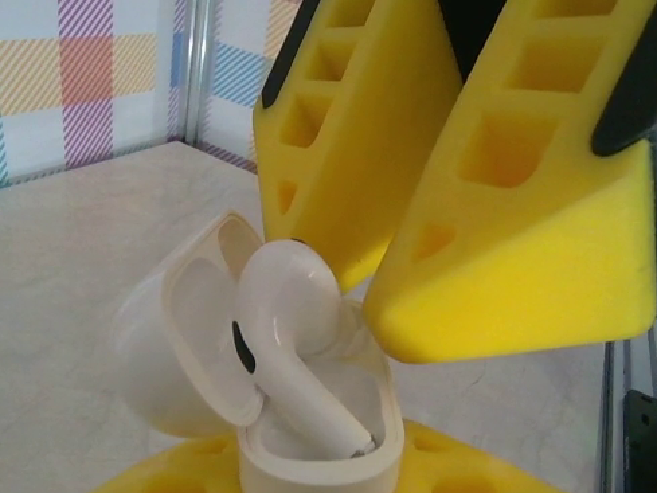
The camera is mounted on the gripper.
Which object, the open charging case @ (323, 472) or pixel (140, 425), has more distance to the camera? Pixel (140, 425).
Is pixel (489, 324) less than 40 mm away from where the picture was taken? Answer yes or no. No.
which one is more distant pixel (288, 194) or pixel (481, 214) Pixel (288, 194).
which one closer to camera, pixel (319, 263) or pixel (241, 113)? Pixel (319, 263).
